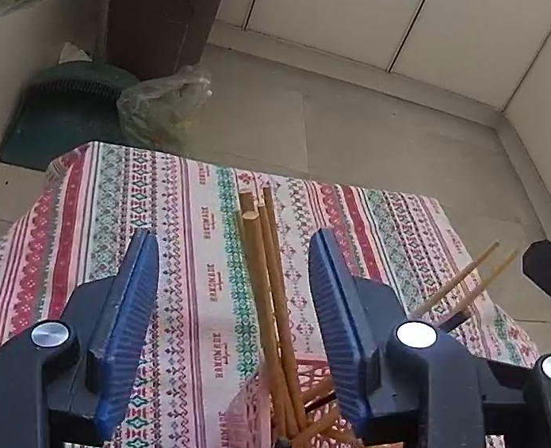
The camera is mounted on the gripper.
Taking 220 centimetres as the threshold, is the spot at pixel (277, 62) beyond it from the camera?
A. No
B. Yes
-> A.
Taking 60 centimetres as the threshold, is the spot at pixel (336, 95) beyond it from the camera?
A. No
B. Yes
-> B.
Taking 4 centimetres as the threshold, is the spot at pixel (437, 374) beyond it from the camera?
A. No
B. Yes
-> B.
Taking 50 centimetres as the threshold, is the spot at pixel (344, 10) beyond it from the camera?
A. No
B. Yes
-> B.
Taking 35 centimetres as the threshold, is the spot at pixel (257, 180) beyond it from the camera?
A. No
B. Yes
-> B.
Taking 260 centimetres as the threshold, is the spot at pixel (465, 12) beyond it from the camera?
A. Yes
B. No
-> B.
